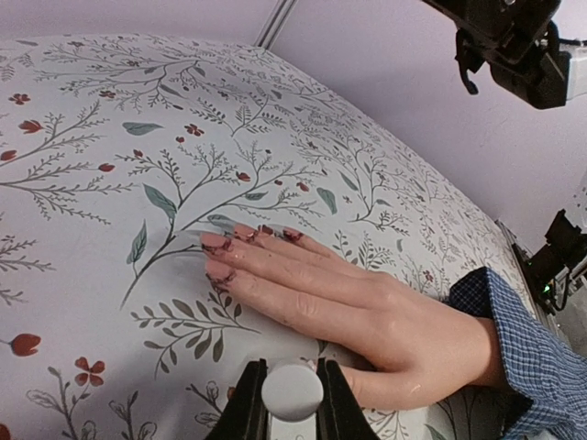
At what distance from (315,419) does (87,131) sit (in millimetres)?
203

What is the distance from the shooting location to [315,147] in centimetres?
33.9

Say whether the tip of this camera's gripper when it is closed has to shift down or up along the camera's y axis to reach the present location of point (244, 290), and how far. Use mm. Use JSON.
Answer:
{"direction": "up", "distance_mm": 22}

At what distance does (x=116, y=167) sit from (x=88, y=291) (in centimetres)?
8.5

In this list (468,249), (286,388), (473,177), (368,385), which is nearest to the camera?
(286,388)

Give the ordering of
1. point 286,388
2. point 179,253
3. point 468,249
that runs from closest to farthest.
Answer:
1. point 286,388
2. point 179,253
3. point 468,249

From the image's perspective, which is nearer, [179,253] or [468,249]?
[179,253]

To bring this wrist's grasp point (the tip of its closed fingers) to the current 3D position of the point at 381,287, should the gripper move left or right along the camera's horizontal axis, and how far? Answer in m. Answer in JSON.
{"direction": "right", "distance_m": 0.046}

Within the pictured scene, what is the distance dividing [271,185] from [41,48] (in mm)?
273

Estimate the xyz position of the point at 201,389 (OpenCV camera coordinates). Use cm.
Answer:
(-3.4, 6.6, 10.4)

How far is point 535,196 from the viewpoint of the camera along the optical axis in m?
0.599

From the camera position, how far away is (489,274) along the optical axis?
7.54 inches

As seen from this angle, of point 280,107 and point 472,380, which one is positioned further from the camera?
point 280,107

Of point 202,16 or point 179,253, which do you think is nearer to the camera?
point 179,253

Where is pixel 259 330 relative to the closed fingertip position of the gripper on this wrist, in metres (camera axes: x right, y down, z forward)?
(-0.015, 0.001, 0.044)

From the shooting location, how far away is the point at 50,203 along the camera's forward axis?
0.122 meters

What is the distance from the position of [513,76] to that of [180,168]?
307 millimetres

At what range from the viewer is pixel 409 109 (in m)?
0.652

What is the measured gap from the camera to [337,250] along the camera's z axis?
0.708 feet

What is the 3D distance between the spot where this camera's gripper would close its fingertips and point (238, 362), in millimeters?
35

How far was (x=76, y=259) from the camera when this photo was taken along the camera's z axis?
112mm

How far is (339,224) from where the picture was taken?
9.60 inches

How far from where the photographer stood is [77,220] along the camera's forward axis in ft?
0.409

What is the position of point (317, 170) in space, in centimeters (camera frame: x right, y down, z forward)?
(2.6, -4.4, 29.6)

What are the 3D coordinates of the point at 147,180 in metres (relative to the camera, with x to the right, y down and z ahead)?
(-0.084, -0.021, 0.170)

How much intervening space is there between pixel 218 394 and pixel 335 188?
215 mm

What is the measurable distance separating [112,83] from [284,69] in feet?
1.420
